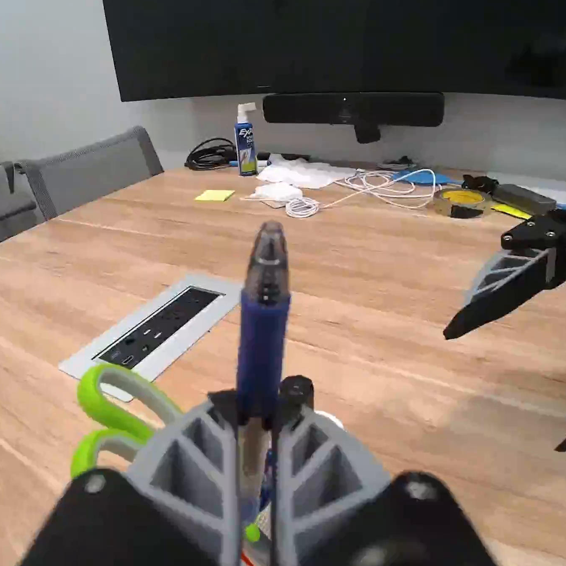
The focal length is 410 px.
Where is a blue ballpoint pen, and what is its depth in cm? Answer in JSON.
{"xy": [267, 294], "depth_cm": 8.4}
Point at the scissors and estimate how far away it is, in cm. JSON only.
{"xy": [124, 433], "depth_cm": 17.2}
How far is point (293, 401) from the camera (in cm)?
11.0
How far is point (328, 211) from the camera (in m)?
0.837
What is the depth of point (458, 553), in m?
0.060
